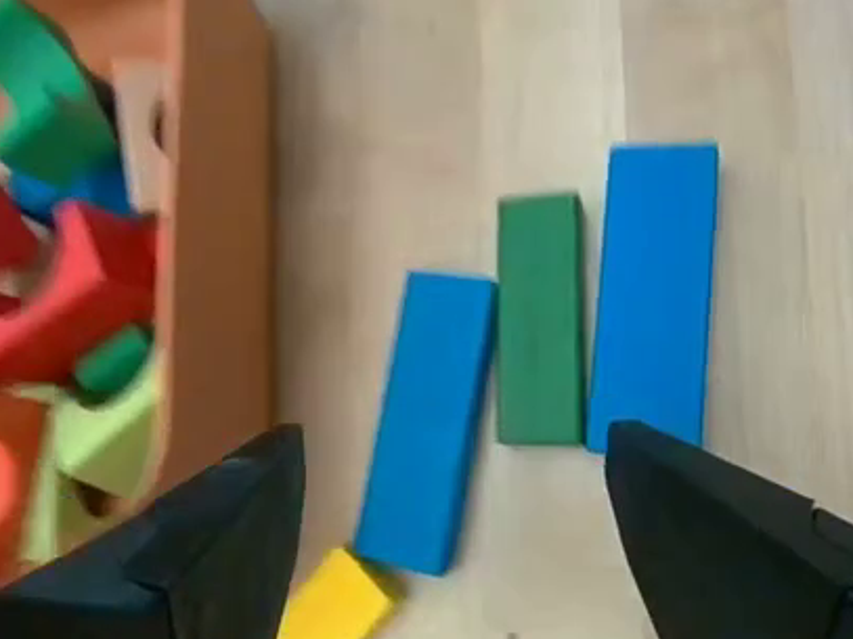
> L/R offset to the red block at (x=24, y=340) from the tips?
left: 12.5 centimeters
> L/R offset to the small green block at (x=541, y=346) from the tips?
right: 3.2 centimeters
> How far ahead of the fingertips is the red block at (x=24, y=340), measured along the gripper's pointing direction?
~10.0 centimeters
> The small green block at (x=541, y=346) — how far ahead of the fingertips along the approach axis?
~9.0 centimeters
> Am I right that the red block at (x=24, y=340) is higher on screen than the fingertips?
yes
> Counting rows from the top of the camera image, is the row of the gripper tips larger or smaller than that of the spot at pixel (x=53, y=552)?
smaller
